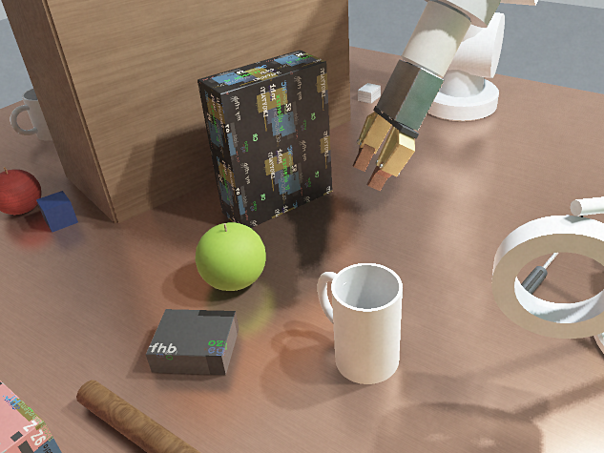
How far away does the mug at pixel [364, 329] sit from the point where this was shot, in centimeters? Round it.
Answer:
53 centimetres.
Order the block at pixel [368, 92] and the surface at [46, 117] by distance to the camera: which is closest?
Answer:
The surface at [46, 117].
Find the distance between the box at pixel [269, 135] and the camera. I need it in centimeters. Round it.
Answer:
75 centimetres.
